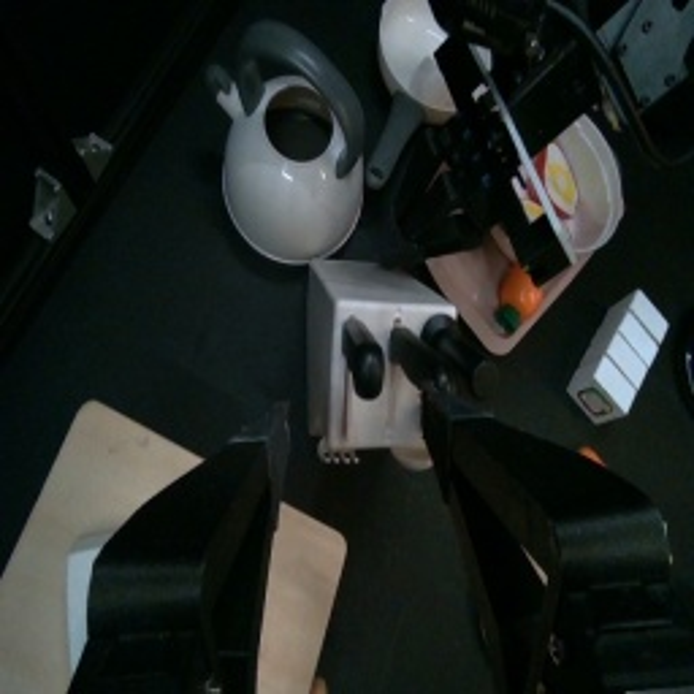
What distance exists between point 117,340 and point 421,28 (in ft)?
1.162

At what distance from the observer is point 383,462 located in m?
0.349

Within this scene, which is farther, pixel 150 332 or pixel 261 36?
pixel 150 332

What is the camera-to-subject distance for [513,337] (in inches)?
14.98

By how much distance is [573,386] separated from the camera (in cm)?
38.4

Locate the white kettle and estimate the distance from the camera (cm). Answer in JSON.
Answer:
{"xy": [286, 172], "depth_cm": 32.3}

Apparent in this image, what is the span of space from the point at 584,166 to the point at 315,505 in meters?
0.340

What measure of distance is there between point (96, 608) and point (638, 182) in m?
0.550

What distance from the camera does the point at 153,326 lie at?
0.341 metres

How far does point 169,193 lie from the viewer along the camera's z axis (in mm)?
365

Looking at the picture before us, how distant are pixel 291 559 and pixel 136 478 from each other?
0.274 feet

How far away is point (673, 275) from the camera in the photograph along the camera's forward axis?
43.8 centimetres

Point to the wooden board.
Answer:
(112,519)

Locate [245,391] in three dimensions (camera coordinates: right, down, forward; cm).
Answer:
(-8.3, 2.5, 34.3)

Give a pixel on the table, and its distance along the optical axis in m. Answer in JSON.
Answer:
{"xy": [164, 302], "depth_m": 0.346}

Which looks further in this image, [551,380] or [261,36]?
[551,380]

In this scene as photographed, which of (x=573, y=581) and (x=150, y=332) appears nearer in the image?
(x=573, y=581)

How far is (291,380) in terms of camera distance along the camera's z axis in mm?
351

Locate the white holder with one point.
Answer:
[378, 394]

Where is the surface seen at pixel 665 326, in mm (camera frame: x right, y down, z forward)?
(286, -16, 379)

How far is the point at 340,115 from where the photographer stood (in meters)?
0.291
